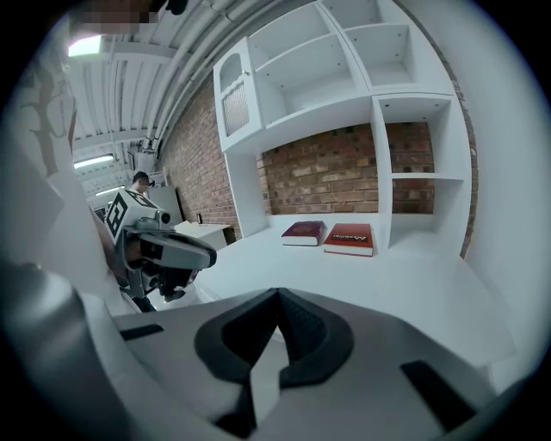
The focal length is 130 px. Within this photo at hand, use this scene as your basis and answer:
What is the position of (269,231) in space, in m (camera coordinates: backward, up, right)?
(-0.812, -0.053, -0.048)

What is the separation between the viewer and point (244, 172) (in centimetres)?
75.4

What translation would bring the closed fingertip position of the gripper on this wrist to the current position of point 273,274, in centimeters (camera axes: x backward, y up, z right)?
(-28.1, -10.6, -0.6)

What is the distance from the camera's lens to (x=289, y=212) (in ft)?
2.93

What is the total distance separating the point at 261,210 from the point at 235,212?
46.8cm

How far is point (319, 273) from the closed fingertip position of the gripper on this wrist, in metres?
0.29

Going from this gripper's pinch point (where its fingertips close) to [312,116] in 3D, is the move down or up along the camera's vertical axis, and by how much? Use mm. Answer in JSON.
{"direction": "up", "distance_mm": 454}

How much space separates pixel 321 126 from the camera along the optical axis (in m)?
0.49

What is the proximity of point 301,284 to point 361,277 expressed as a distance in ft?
0.53

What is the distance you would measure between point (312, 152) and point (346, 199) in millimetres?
325

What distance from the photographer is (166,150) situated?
2015mm

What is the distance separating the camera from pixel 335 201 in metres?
0.70

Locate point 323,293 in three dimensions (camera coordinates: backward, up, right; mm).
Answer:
(-281, -168, 109)

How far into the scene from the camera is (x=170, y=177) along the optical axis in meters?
2.17

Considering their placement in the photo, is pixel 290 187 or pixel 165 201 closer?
pixel 290 187

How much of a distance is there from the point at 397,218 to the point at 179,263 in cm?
76.7

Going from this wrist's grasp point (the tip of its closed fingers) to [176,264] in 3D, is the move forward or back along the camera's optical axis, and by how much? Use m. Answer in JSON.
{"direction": "forward", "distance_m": 0.024}

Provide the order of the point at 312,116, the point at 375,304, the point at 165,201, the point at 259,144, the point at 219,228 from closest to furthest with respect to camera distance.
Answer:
the point at 375,304 → the point at 312,116 → the point at 259,144 → the point at 219,228 → the point at 165,201

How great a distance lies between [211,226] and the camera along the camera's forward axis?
1.41 meters

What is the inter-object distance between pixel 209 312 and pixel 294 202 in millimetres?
829

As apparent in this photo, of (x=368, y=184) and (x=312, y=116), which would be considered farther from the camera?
(x=368, y=184)

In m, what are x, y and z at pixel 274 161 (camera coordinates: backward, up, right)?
(-0.837, 0.418, -0.023)

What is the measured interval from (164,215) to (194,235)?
120.1 centimetres

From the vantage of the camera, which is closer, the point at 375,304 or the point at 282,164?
the point at 375,304

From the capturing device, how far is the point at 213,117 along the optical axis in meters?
1.04

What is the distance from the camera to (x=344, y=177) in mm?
631

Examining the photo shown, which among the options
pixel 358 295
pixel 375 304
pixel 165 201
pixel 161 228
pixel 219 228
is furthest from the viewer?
pixel 165 201
